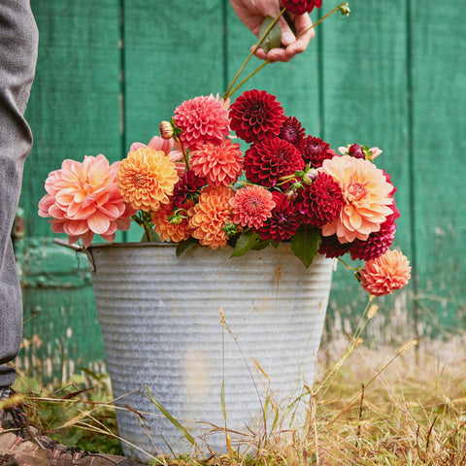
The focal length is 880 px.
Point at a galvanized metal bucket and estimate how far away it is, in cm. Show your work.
Position in the image: (207, 341)
Edge pixels: (106, 350), (321, 329)
Apparent size = √((321 - 106)² + (350 - 329)²) = 216 px
Real size ≈ 35.0 cm
Distance from the camera = focal length · real size / apparent size = 880 · 35.0 / 216 = 142.6 cm
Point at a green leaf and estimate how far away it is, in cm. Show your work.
Position in the image: (172, 418)
Edge pixels: (144, 385), (195, 444)
Apparent size = √((195 - 144)² + (444 - 385)²) = 78 px
Real size ≈ 12.2 cm
Distance from the camera = focal length · real size / apparent size = 880 · 12.2 / 78 = 137.6 cm
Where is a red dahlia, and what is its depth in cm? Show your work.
Position in the image: (271, 161)
Edge pixels: (244, 169), (300, 153)
Apparent size = √((300 - 244)² + (169 - 153)²) = 58 px
Real size ≈ 9.1 cm
Distance from the camera = focal length · real size / apparent size = 880 · 9.1 / 58 = 138.1 cm
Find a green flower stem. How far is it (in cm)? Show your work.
Position in the image: (251, 54)
Edge pixels: (223, 97), (283, 8)
Apparent size = √((283 - 223)² + (97 - 8)²) = 107 px
Real size ≈ 18.6 cm
Distance from the camera = focal length · real size / apparent size = 880 · 18.6 / 107 = 153.0 cm
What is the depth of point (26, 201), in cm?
195.0
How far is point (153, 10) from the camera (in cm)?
201.2
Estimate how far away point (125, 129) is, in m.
2.00
